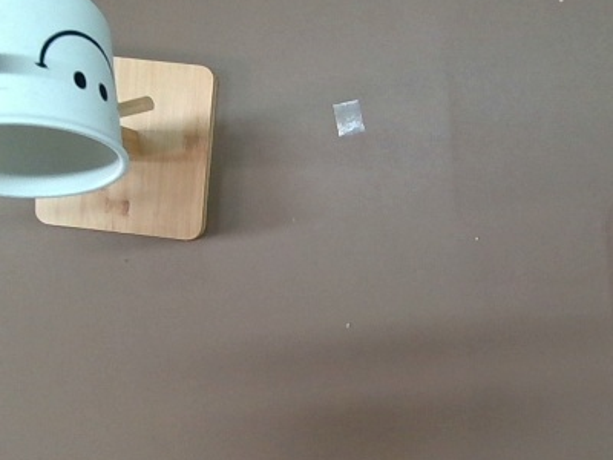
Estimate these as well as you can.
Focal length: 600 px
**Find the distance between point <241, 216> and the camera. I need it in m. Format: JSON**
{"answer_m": 0.568}

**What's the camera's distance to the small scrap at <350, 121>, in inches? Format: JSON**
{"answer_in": 21.7}

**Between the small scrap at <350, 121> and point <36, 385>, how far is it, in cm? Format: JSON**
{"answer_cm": 40.1}

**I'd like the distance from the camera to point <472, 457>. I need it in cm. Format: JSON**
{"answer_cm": 54.0}

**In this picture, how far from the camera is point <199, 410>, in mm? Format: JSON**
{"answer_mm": 580}

